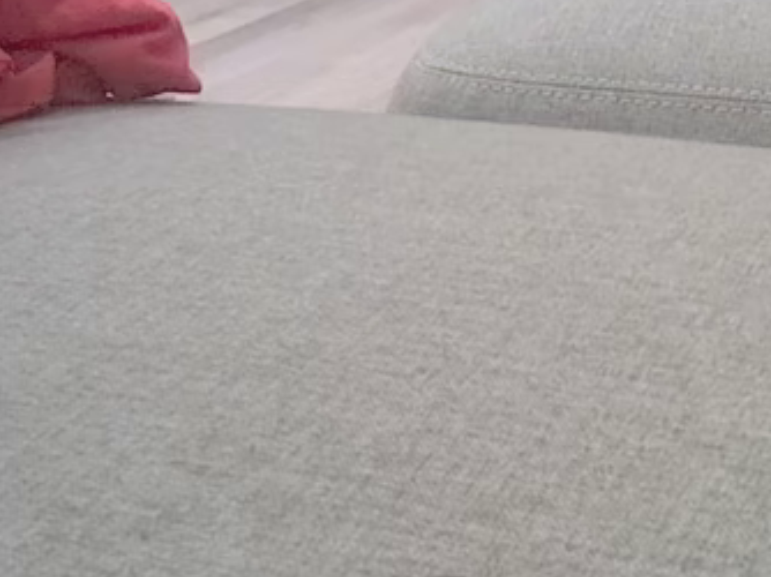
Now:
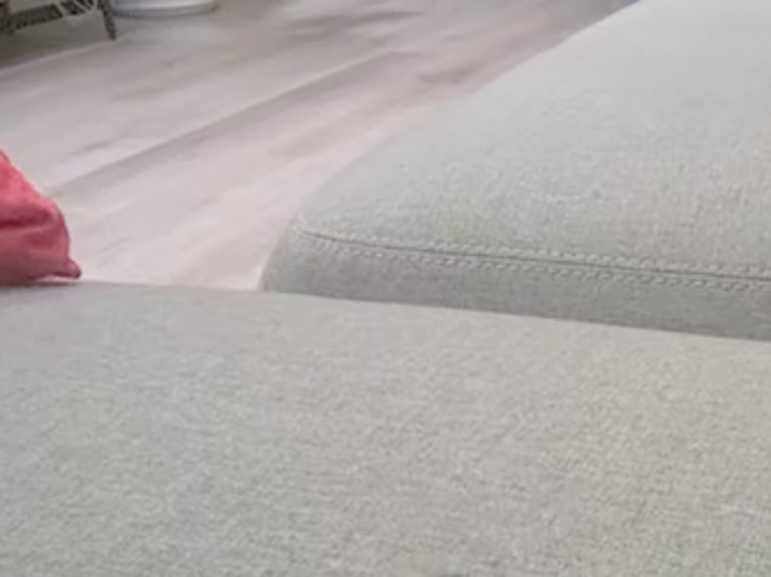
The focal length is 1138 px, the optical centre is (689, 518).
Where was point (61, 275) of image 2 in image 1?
[181, 92]
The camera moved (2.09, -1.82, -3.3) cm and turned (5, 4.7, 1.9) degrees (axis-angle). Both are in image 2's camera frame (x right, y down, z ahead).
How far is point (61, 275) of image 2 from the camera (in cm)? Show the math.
In image 1: (181, 92)
Lens distortion: small
Corrected for the turn = (181, 92) rotated by (-5, -4.7, -1.9) degrees = (68, 206)
Parallax in y = 206 - 275 = -69 px
Pixels from centre = 206 - 518 = -312 px
Depth = (focal length * move down - pixels from centre * move ahead) / parallax = (1138 * (-1.82) - (-312) * (-3.3)) / (-69) = (-2071.16 - 1029.6) / (-69) = -3100.76 / (-69) = 44.9 cm
